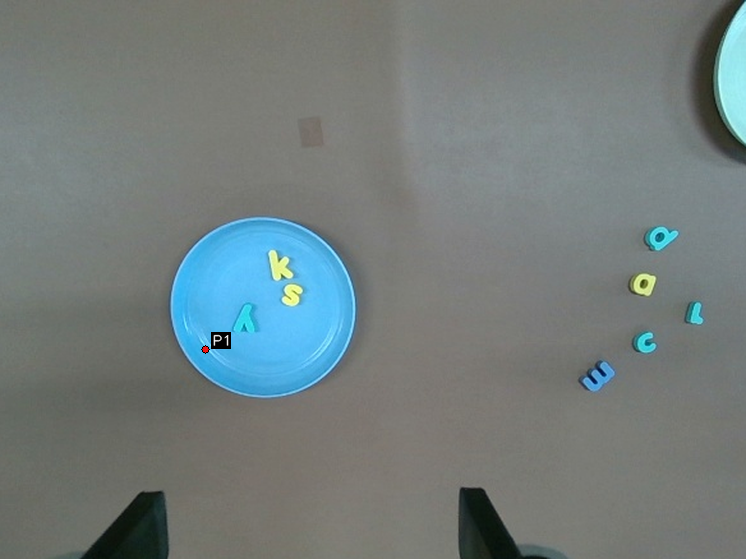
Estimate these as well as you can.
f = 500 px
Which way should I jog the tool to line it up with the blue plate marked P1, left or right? left
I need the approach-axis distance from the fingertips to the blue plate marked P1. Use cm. 38.6
